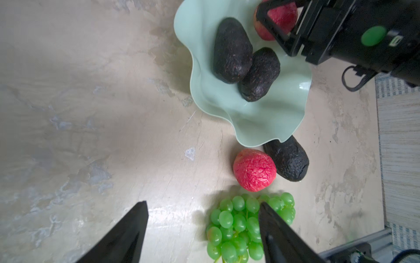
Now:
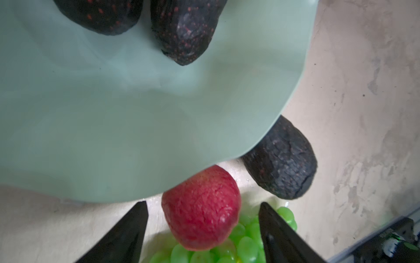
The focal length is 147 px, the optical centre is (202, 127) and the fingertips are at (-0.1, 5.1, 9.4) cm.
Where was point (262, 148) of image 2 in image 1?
[284, 147]
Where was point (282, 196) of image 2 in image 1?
[292, 177]
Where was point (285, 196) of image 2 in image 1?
[293, 176]
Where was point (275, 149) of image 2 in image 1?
[290, 148]
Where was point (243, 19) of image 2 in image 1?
[277, 89]
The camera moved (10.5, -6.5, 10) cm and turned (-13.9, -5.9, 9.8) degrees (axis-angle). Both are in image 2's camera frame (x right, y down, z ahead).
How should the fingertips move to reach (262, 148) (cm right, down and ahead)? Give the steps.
Same point in image 1: (284, 147)
Lens distortion: small
With the camera's turn undone = (284, 147) rotated by (13.9, 5.9, -9.8) degrees = (305, 95)
Parallax in y = 95 - 148 = -53 px
Pixels from centre = 95 - 127 = -32 px
Depth = (focal length * move down - pixels from centre * move ahead) / parallax = (147 * (-6.5) - (-32) * 10) / (-53) = (-955.5 - (-320)) / (-53) = -635.5 / (-53) = 12.0 cm
Right of the camera = (x - centre x) * depth / focal length = (262 - 202) * 12.0 / 147 = 4.9 cm
Down from the camera = (y - centre y) * depth / focal length = (148 - 127) * 12.0 / 147 = 1.7 cm
Offset = (right, down, depth) - fingertips = (4.9, 1.7, 12.0) - (-0.1, 5.1, 9.4) = (5.0, -3.4, 2.6) cm
Between the fingers? no
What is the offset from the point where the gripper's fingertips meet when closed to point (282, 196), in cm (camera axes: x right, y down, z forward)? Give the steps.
Same point in image 1: (292, 177)
Lens distortion: small
With the camera's turn undone = (292, 177) rotated by (13.9, 5.9, -9.8) degrees = (315, 124)
Parallax in y = 124 - 196 = -72 px
Pixels from centre = 124 - 127 = -3 px
Depth = (focal length * move down - pixels from centre * move ahead) / parallax = (147 * (-6.5) - (-3) * 10) / (-72) = (-955.5 - (-30)) / (-72) = -925.5 / (-72) = 12.9 cm
Right of the camera ≈ 7.1 cm
Down from the camera ≈ 5.7 cm
Offset = (right, down, depth) - fingertips = (7.1, 5.7, 12.9) - (-0.1, 5.1, 9.4) = (7.2, 0.6, 3.5) cm
Between the fingers? no
